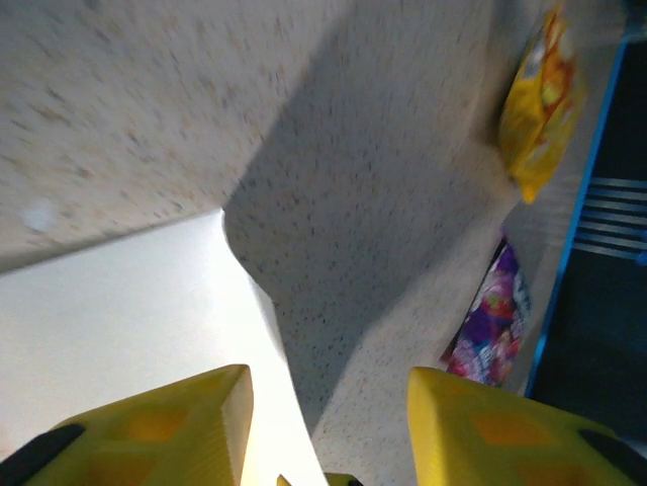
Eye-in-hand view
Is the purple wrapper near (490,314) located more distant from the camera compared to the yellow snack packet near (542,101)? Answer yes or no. Yes
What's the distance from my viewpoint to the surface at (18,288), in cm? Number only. 12.6
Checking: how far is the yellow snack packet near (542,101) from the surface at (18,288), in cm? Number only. 34.3
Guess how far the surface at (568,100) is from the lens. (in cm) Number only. 31.6
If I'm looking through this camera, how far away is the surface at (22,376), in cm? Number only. 13.2
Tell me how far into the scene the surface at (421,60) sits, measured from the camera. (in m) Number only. 0.252
